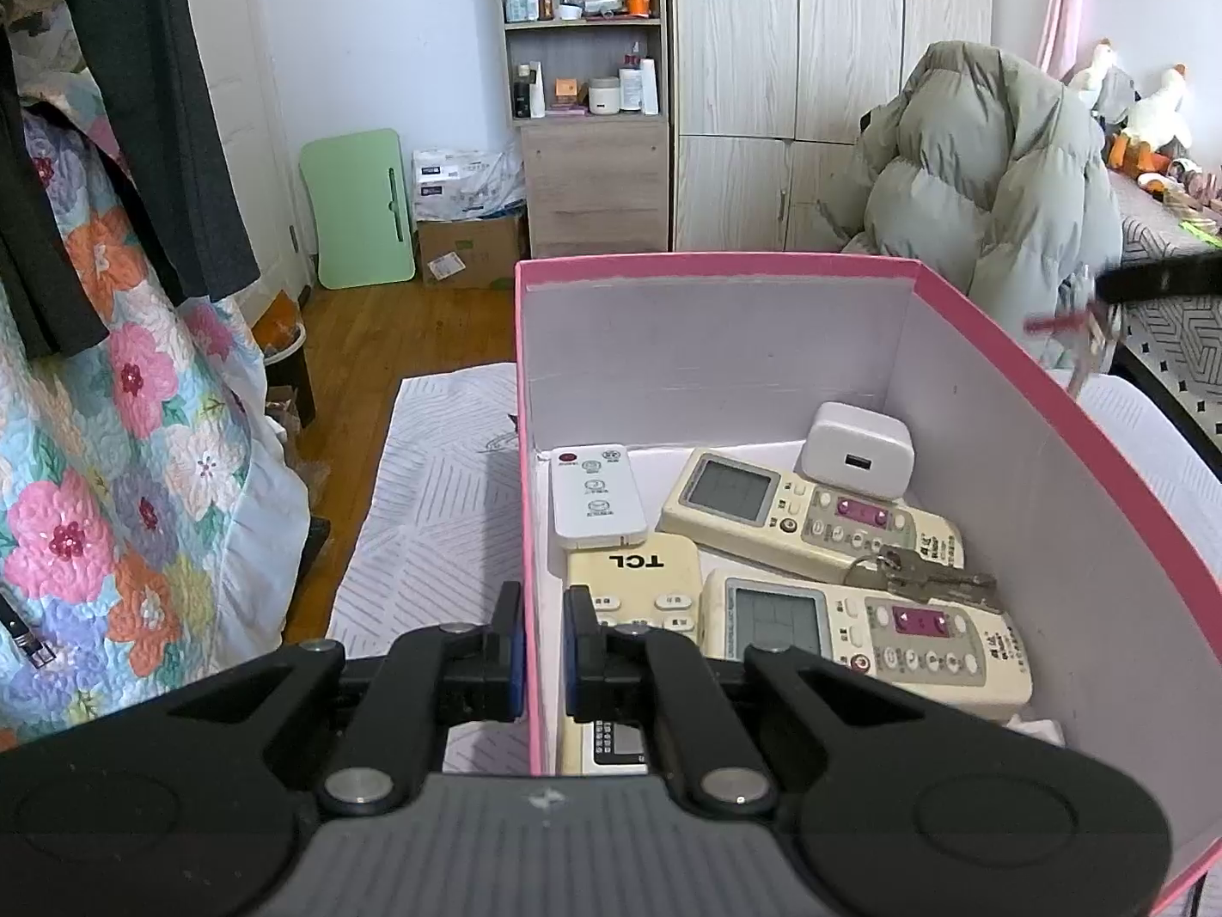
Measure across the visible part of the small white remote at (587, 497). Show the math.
True size ≈ 3.9 cm
Edge pixels: (551, 501), (639, 492)
Size in the image = √((639 - 551)² + (501 - 492)²) = 88 px
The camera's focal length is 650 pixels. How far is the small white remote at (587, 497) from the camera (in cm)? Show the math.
Depth = focal length × true size / size in the image = 650 × 3.9 / 88 = 28.8 cm
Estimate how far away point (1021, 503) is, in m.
0.207
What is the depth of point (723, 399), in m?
0.312
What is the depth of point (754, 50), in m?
1.528
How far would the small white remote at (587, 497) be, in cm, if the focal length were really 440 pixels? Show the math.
Depth = focal length × true size / size in the image = 440 × 3.9 / 88 = 19.5 cm
